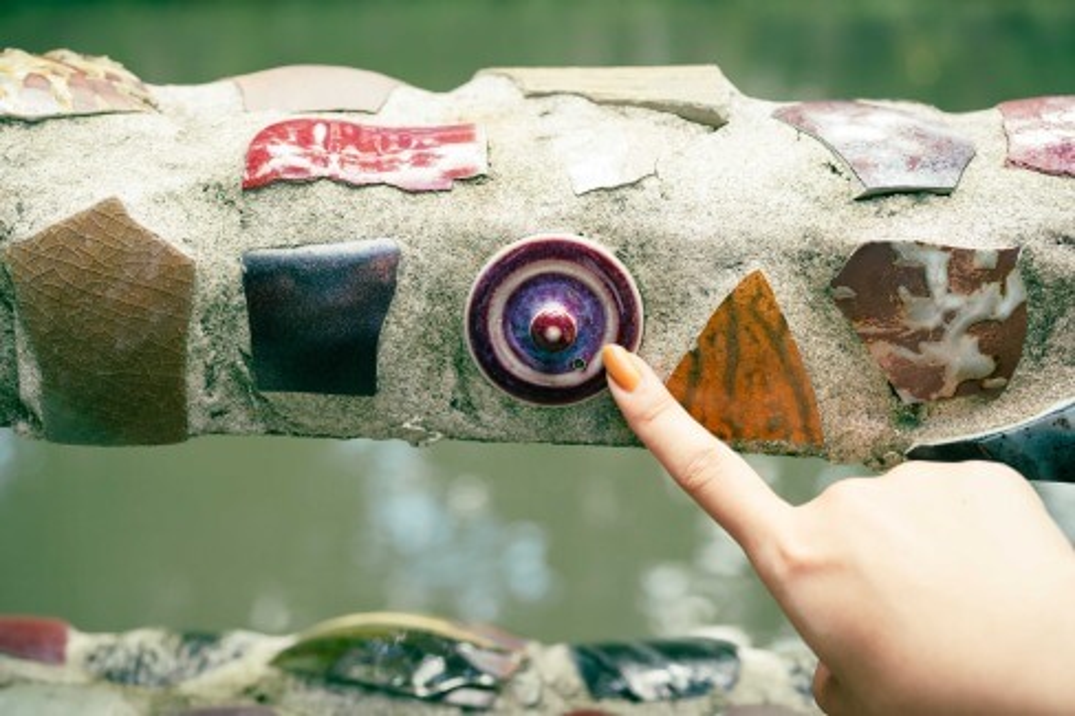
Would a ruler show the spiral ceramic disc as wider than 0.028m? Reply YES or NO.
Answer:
YES
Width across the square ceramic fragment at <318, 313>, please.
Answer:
0.048m
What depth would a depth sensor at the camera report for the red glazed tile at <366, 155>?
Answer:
0.597m
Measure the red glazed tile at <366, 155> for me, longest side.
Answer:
0.077m
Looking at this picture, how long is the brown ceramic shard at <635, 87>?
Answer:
0.085m
